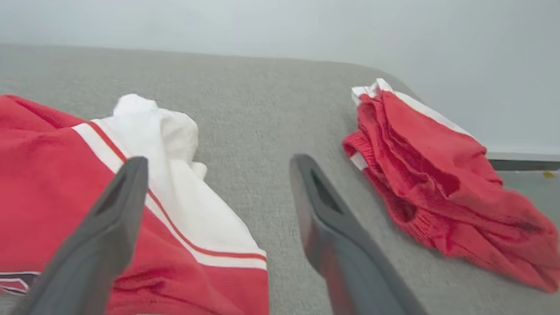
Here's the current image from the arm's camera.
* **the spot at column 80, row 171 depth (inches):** 7.3
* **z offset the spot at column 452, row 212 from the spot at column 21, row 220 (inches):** 3.7
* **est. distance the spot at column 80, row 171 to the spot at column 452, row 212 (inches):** 9.7
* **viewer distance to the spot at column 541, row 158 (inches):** 36.7
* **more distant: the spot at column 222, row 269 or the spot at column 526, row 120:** spot at column 526, row 120
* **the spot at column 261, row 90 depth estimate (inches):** 16.0
